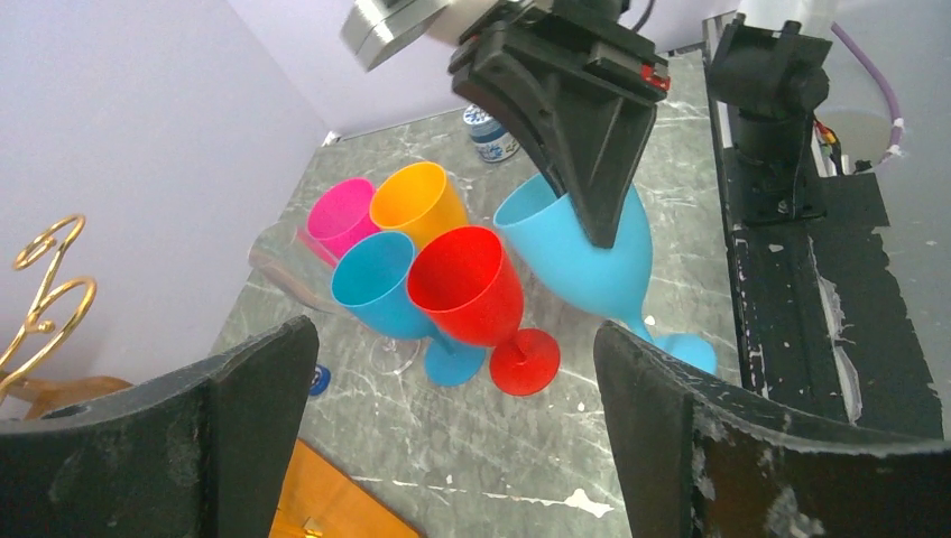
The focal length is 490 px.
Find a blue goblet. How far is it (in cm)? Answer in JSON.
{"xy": [368, 283], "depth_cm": 46.2}
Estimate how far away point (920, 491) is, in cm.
4.5
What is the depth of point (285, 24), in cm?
81.2
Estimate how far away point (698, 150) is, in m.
0.558
